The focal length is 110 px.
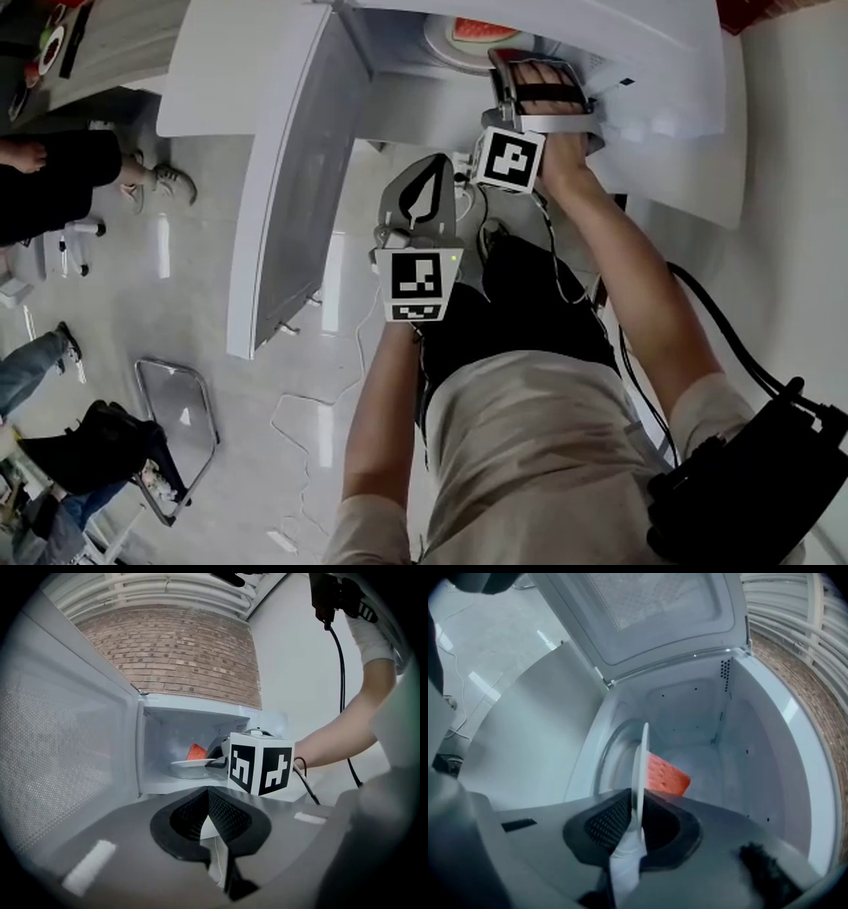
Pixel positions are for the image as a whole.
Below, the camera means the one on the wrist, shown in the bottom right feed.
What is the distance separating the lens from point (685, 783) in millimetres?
143

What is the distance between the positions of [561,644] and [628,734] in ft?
0.594

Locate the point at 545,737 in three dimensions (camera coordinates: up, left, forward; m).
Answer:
(0.003, 0.107, 0.106)

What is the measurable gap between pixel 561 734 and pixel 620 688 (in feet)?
0.376

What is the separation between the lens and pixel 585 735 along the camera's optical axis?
15.6 cm

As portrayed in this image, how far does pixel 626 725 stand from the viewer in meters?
0.168

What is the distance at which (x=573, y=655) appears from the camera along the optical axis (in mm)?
131

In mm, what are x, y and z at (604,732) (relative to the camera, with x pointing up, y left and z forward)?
(11, 41, 133)

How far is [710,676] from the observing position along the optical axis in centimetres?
13.2

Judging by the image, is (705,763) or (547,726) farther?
(705,763)

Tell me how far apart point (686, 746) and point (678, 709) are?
15.8 cm

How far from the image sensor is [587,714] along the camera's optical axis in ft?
0.529

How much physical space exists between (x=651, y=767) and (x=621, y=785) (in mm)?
54

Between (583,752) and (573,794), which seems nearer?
(573,794)

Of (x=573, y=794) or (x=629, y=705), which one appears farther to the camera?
(x=629, y=705)

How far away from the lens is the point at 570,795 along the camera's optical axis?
0.332 ft

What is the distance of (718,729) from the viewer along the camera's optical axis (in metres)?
0.237
